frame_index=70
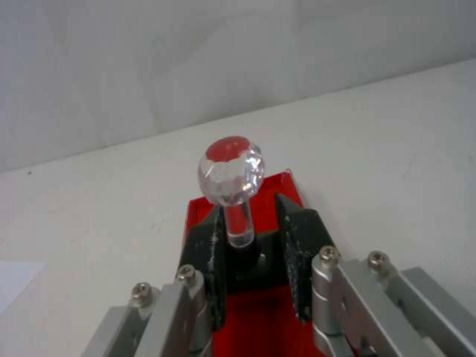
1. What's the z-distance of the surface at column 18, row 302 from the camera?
20.3 cm
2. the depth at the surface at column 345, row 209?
18.9 cm
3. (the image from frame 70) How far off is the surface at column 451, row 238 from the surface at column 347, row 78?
24.1 cm
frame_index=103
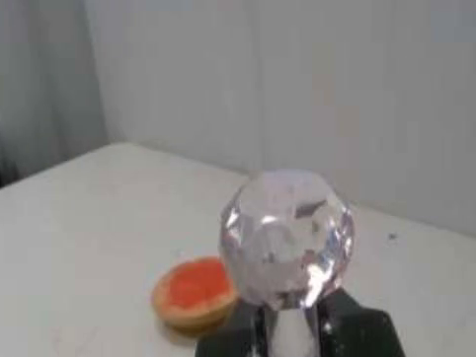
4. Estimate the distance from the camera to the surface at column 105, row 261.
45.7 cm
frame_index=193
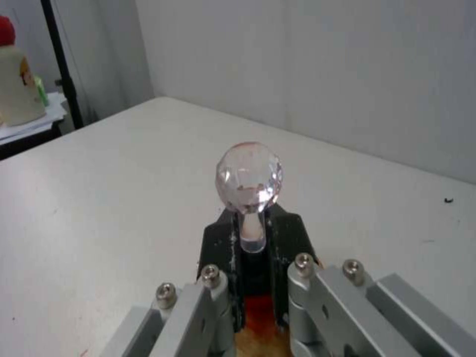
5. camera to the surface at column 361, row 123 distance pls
25.7 cm
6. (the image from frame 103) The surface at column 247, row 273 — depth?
10.4 cm
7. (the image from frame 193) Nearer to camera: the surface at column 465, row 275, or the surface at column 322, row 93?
the surface at column 465, row 275
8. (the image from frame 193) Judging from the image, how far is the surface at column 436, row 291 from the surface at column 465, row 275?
2.4 cm
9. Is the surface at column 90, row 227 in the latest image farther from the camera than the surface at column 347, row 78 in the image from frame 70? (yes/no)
no
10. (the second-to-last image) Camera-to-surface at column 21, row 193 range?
64.5 cm
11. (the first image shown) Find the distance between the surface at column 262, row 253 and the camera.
13.1 cm
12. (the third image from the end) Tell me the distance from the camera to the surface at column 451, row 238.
15.1 cm
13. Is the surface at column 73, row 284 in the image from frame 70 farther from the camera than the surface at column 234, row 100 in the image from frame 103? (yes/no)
no
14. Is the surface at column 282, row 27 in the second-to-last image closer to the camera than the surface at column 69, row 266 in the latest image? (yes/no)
no
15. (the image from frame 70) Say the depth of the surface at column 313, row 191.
21.4 cm
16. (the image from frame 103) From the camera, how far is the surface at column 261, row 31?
52.3 cm
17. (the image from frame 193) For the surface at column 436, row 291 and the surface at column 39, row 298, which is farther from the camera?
the surface at column 39, row 298
